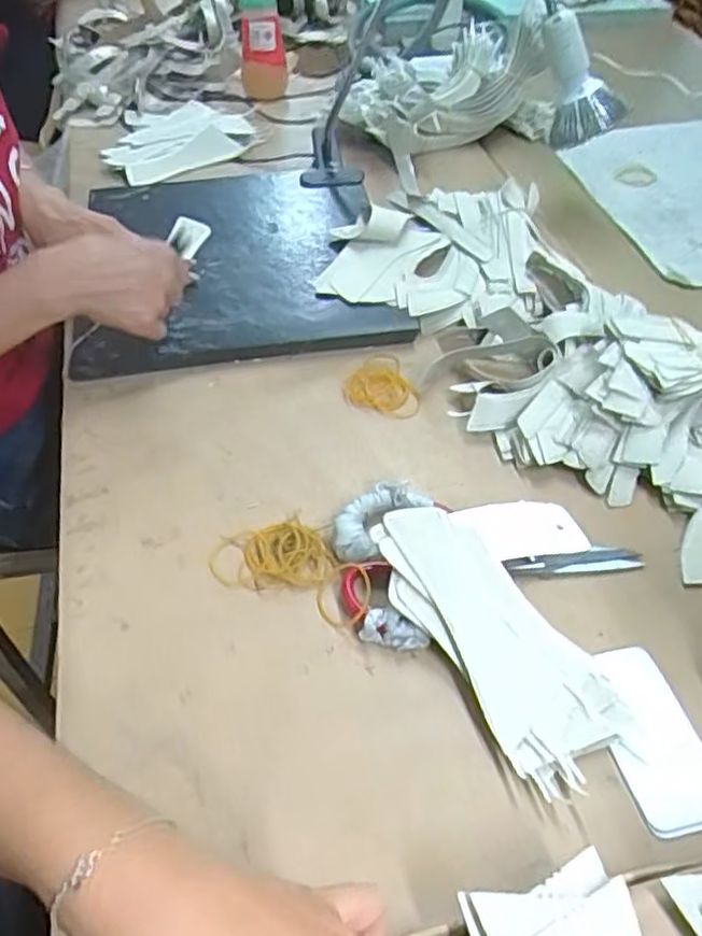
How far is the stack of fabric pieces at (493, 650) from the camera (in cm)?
44.6
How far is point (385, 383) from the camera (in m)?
0.623
